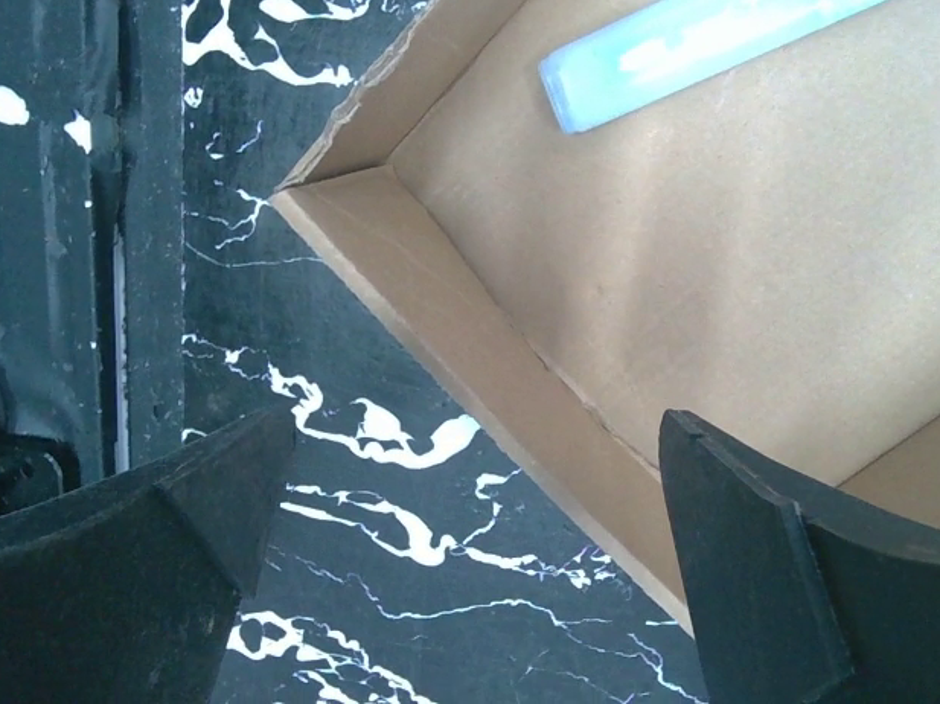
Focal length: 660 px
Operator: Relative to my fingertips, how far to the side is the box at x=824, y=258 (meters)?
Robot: 0.105m to the right to line up with the box at x=824, y=258.
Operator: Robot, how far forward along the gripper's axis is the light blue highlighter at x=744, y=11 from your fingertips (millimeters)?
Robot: 97mm or so.
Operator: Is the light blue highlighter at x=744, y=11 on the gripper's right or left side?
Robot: It's right for the light blue highlighter at x=744, y=11.
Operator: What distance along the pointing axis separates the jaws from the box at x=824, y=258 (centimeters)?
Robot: 6.3cm ahead.
